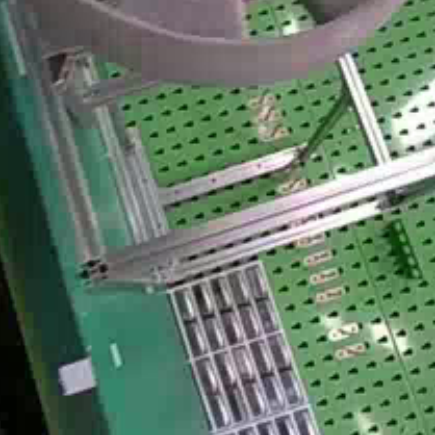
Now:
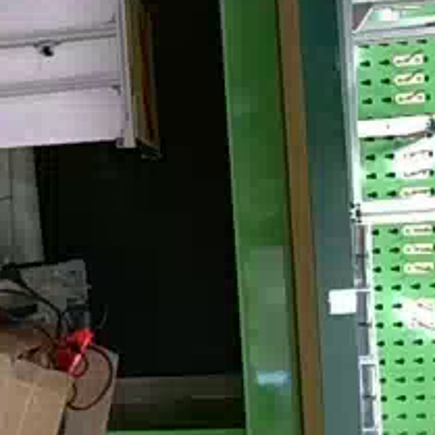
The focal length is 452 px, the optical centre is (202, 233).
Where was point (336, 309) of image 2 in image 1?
[72, 387]
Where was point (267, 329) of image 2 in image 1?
hidden
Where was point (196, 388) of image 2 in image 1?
out of view
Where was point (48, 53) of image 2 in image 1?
out of view
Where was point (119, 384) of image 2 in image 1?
out of view
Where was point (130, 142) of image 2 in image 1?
out of view
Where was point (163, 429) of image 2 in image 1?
out of view
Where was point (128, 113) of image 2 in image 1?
out of view
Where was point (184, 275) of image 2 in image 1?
hidden
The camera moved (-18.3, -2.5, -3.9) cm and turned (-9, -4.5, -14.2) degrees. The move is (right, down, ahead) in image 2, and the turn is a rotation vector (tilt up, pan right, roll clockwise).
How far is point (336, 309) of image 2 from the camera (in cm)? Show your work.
Match in image 1: (72, 387)
Lens distortion: small
Corrected for the turn = (72, 387) rotated by (9, 4.5, 14.2) degrees = (90, 280)
Parallax in x = 90 - 336 = -246 px
Pixels from centre = 90 - 202 = -112 px
Depth = (focal length · move right - pixels from centre · move ahead) / parallax = (452 · (-18.3) - (-112) · (-3.9)) / (-246) = (-8271.6 - 436.8) / (-246) = -8708.4 / (-246) = 35.4 cm
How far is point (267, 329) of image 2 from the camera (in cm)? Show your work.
Match in image 1: hidden, so can't triangulate
Depth by eye ≈ 47.7 cm
